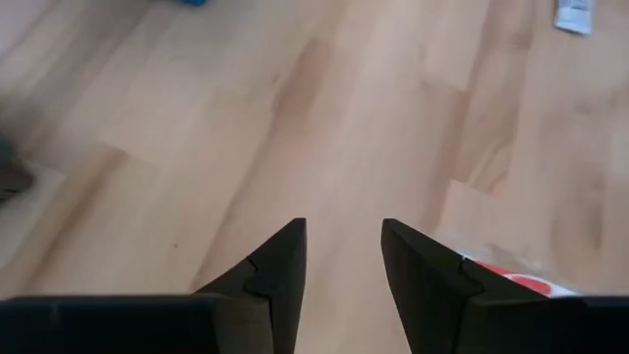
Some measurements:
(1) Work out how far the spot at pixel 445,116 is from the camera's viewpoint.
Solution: 254 millimetres
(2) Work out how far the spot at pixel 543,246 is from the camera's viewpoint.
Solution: 243 millimetres
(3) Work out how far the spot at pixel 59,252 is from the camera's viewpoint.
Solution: 175 millimetres
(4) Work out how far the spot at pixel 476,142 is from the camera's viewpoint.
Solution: 254 millimetres
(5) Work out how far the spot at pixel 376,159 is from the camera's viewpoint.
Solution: 231 millimetres
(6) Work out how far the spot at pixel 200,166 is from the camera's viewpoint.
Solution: 204 millimetres
